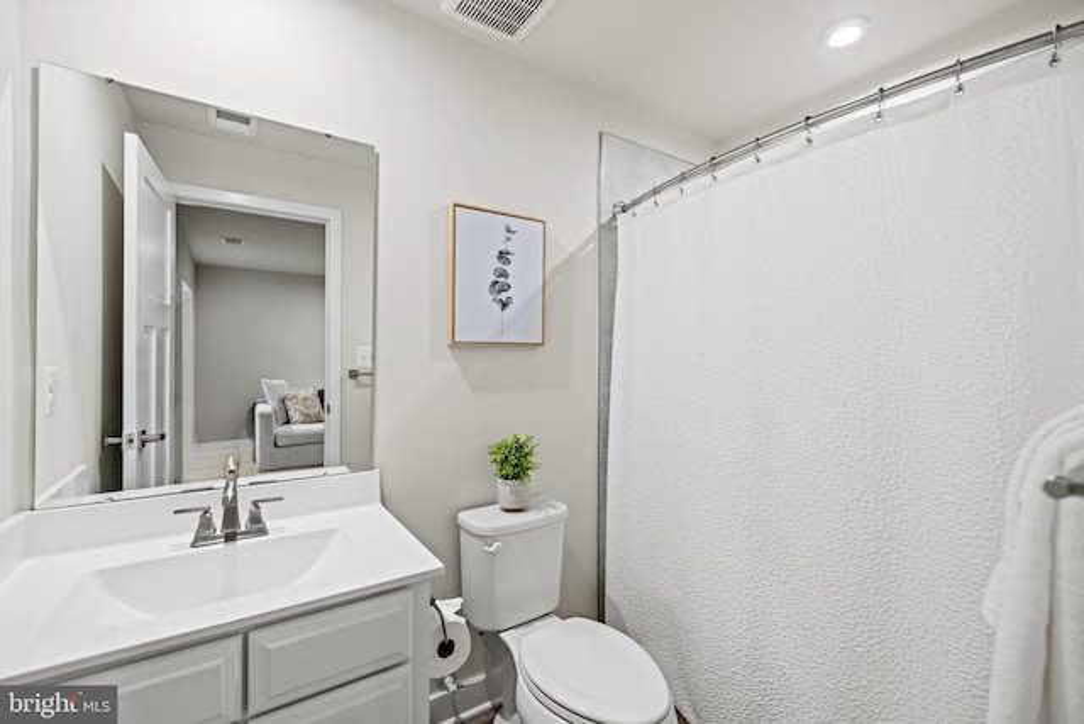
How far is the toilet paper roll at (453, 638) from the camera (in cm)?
142.7
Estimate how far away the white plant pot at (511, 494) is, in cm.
168.3
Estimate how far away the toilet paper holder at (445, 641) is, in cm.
143.2
